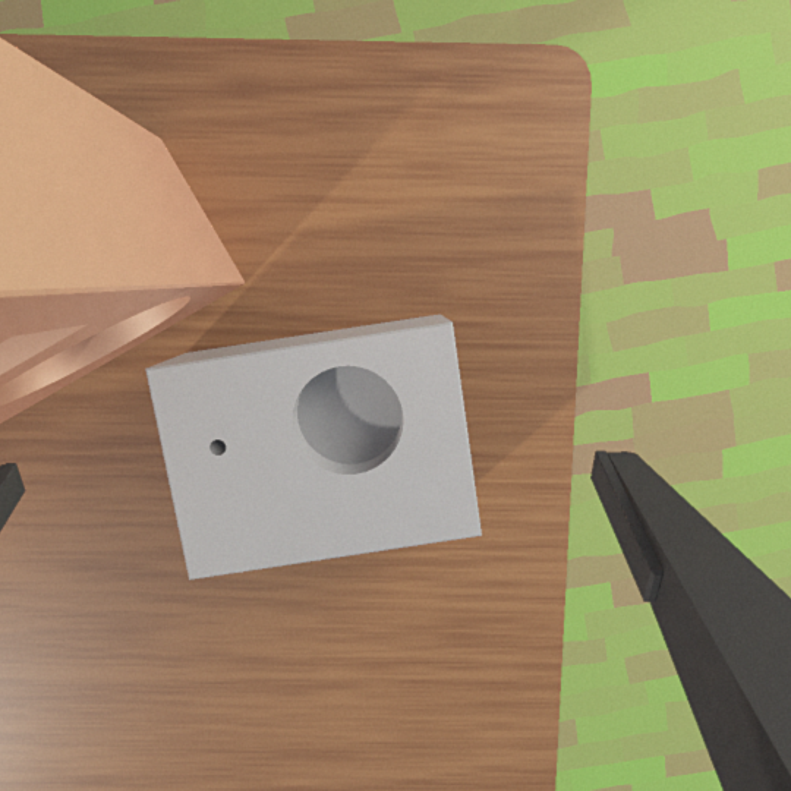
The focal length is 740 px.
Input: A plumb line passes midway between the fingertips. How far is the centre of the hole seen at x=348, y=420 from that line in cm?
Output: About 0.4 cm
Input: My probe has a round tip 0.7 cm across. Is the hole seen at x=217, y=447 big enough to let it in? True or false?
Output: False
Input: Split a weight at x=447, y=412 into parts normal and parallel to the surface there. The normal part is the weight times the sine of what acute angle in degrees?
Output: About 90 deg
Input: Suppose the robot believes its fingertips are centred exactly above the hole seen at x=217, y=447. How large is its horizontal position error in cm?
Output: About 2.8 cm
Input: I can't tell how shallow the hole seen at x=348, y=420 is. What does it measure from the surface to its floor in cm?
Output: About 1.0 cm
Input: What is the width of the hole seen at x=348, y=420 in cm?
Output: About 2.7 cm
